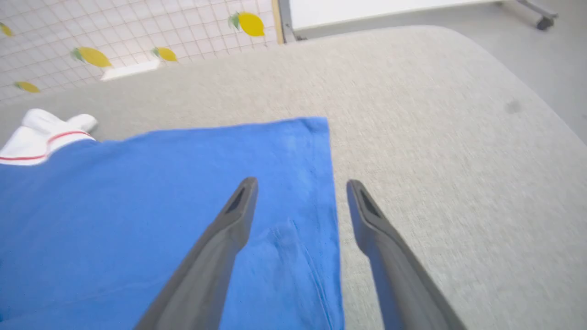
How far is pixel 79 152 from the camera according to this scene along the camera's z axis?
0.844 ft

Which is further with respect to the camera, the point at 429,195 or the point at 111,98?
the point at 111,98

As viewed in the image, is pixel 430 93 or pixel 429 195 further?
pixel 430 93

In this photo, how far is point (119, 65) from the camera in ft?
2.601

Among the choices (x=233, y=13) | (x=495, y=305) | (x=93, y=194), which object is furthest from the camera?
(x=233, y=13)

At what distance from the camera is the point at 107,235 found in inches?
7.97

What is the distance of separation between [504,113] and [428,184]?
14.6cm

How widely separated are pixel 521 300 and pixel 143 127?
0.407m

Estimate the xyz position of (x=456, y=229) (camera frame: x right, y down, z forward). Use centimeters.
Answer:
(13.9, 5.6, 18.9)

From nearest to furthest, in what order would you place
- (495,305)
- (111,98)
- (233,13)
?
(495,305)
(111,98)
(233,13)

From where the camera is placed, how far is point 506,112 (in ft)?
0.829

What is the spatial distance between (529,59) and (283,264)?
1.151 metres

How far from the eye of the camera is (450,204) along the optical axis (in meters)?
0.200

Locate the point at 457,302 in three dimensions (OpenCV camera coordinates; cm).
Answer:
(12.3, 10.3, 16.3)

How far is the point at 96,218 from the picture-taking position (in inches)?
8.36

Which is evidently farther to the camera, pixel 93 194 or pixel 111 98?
pixel 111 98

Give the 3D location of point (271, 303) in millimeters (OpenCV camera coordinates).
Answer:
(-16, 103, 167)

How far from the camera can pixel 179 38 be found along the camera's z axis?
0.749 meters

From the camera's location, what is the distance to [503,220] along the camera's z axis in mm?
188

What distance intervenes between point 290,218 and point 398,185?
10.6 cm

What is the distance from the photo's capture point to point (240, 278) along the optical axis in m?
0.174

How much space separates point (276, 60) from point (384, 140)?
0.691 ft

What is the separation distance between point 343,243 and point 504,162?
0.182m
